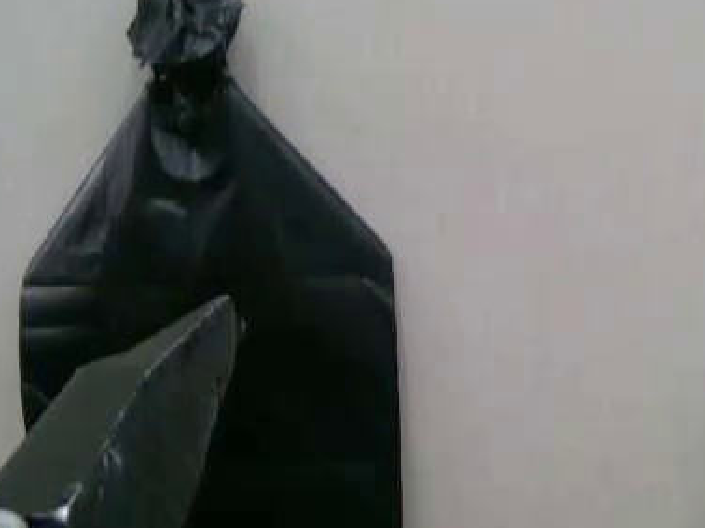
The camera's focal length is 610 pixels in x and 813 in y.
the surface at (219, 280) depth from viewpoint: 483 millimeters
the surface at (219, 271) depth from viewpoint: 482 millimeters
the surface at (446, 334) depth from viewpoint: 477 millimeters
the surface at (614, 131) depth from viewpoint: 430 millimeters
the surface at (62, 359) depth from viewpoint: 506 millimeters
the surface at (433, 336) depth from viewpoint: 480 millimeters
